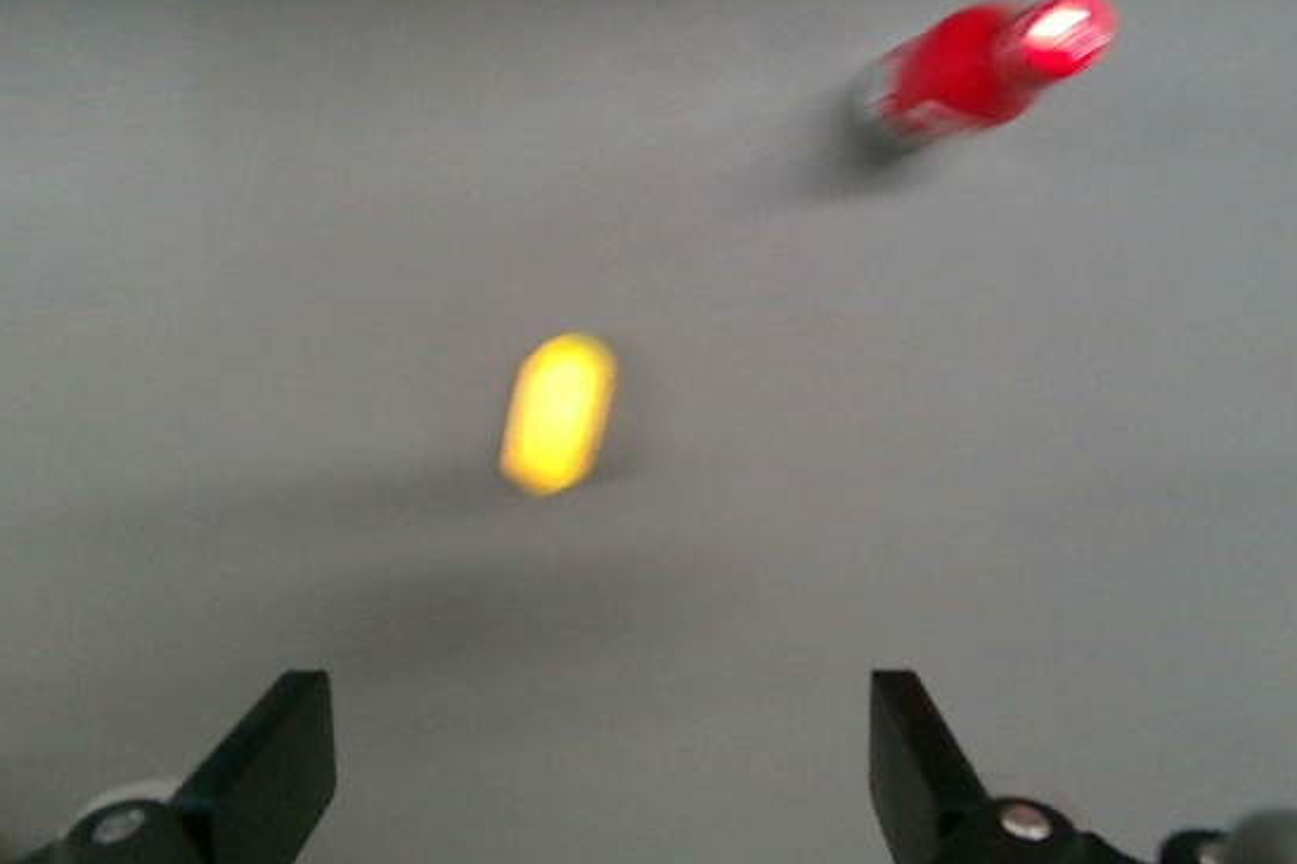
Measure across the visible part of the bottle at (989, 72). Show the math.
True size ≈ 4.8 cm
Edge pixels: (954, 13), (1015, 114)
Apparent size = √((1015 - 954)² + (114 - 13)²) = 118 px
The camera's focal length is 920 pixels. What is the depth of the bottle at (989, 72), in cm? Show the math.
Distance from the camera = focal length · true size / apparent size = 920 · 4.8 / 118 = 37.4 cm
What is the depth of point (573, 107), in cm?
47.8
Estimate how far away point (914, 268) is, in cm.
50.2
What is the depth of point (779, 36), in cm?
47.7
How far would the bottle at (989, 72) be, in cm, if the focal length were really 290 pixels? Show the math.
Distance from the camera = focal length · true size / apparent size = 290 · 4.8 / 118 = 11.8 cm
